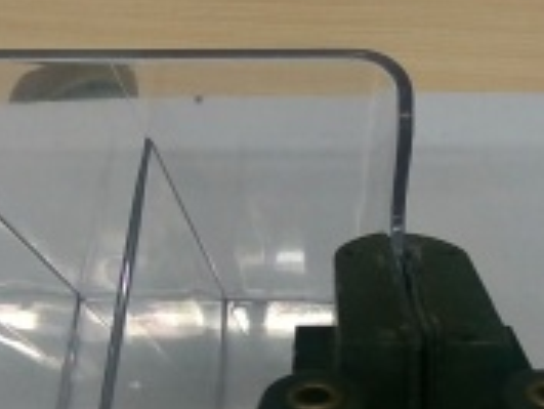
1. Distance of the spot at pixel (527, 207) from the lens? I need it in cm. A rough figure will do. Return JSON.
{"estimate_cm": 20}
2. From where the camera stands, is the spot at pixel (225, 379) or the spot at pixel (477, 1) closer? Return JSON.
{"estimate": "spot at pixel (225, 379)"}
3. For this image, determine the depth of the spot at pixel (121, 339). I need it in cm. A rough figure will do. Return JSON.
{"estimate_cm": 19}
